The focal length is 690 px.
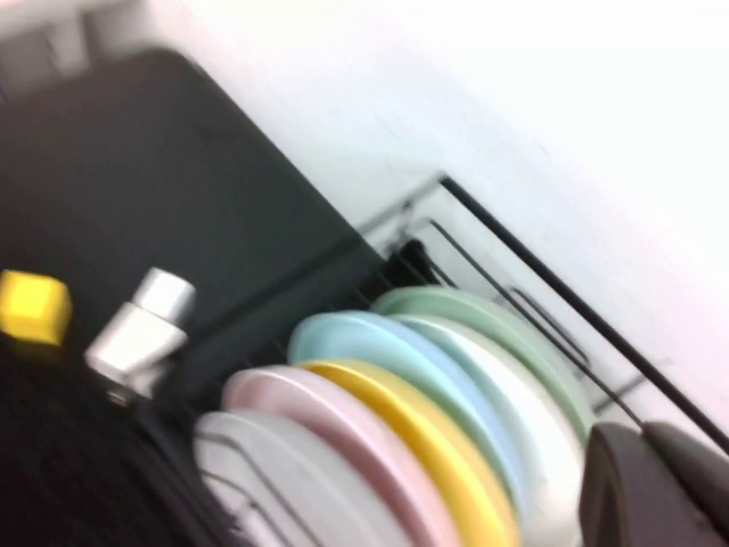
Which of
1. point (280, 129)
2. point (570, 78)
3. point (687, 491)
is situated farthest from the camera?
point (280, 129)

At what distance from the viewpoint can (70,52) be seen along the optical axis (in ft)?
2.494

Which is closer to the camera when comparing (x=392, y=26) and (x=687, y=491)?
(x=687, y=491)

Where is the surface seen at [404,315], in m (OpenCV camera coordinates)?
(0.028, 0.017, 0.443)

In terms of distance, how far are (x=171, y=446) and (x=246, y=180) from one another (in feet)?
0.892

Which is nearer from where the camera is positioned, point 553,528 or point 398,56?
point 553,528

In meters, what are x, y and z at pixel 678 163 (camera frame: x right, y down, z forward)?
(0.195, -0.077, 0.428)

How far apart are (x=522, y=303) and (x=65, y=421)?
0.373 m

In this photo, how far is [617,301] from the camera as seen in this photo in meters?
0.516

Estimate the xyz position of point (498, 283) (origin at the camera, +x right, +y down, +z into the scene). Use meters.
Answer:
(0.118, -0.005, 0.597)

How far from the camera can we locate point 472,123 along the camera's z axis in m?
0.524

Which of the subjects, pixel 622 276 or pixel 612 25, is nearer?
pixel 612 25

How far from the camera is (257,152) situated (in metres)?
0.681

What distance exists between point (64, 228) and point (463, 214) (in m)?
0.336

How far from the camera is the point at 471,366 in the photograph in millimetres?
396

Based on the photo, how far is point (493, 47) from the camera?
0.475 m

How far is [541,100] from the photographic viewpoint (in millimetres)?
471

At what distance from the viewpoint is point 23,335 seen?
52.2 centimetres

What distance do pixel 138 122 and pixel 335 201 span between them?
201mm

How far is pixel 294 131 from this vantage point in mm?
684

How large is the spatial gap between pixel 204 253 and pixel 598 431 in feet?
1.739

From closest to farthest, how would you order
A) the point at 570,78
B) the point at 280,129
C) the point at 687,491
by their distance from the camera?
the point at 687,491, the point at 570,78, the point at 280,129

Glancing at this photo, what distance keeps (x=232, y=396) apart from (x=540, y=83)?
29.0 cm
